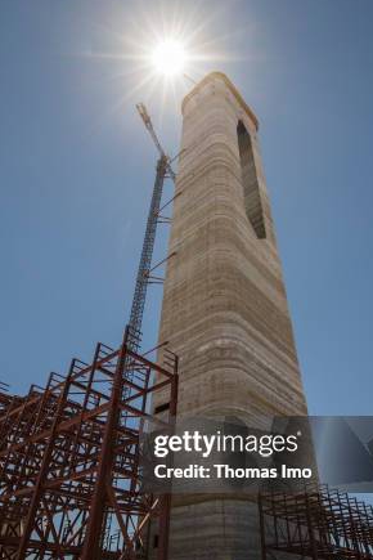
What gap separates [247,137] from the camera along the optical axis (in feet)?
161

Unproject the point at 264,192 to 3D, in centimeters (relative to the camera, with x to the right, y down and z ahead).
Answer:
(818, -903, 4378)

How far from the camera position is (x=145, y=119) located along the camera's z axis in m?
76.1

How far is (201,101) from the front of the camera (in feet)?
160

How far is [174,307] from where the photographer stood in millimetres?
30186

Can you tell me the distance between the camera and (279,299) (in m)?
34.1

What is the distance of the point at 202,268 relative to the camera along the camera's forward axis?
99.3 ft

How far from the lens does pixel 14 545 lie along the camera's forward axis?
19.3 metres

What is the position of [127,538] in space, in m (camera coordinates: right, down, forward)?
(-1.67, 7.33, 11.00)

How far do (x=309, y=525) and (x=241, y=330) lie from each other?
11.7 meters

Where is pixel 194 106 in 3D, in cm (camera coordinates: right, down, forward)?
(103, -1972, 4936)

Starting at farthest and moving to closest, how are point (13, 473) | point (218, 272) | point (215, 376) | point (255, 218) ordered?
point (255, 218) > point (218, 272) > point (215, 376) > point (13, 473)

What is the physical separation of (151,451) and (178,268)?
1798 centimetres

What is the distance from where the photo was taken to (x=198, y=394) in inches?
915

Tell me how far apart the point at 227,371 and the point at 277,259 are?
17.9 m

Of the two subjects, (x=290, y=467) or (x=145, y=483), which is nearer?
(x=145, y=483)

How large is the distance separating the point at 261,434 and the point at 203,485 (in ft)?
15.5

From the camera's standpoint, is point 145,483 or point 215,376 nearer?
point 145,483

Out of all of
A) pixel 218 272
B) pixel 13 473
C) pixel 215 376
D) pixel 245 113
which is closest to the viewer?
pixel 13 473

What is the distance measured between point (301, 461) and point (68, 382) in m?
17.1

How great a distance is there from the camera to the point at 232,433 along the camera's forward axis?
20.8 metres

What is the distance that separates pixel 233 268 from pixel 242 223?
683 centimetres

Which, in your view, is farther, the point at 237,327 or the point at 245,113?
the point at 245,113
